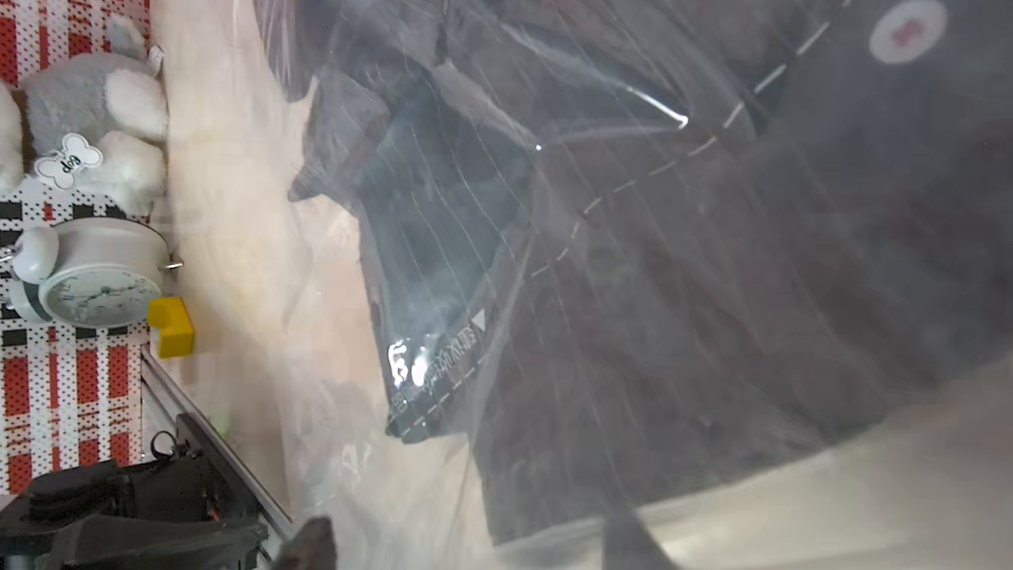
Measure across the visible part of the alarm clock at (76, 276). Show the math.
True size ~ 10.4 cm
Opposite edges: (76, 219), (76, 327)
Size in pixels = 327 - 219 = 108 px
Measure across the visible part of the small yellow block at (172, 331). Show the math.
True size ~ 6.0 cm
Opposite edges: (164, 297), (178, 356)
Size in pixels = sqrt((178 - 164)**2 + (356 - 297)**2) = 61 px
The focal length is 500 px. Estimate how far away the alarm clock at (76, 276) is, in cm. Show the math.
Depth = focal length * true size / size in pixels = 500 * 10.4 / 108 = 48.1 cm
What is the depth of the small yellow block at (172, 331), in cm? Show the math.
Depth = focal length * true size / size in pixels = 500 * 6.0 / 61 = 49.2 cm
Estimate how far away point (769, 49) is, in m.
0.104
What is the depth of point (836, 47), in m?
0.099
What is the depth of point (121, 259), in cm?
48.8
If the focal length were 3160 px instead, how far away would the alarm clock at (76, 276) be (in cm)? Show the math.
Depth = focal length * true size / size in pixels = 3160 * 10.4 / 108 = 304.3 cm
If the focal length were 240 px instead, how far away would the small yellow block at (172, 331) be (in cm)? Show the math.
Depth = focal length * true size / size in pixels = 240 * 6.0 / 61 = 23.6 cm
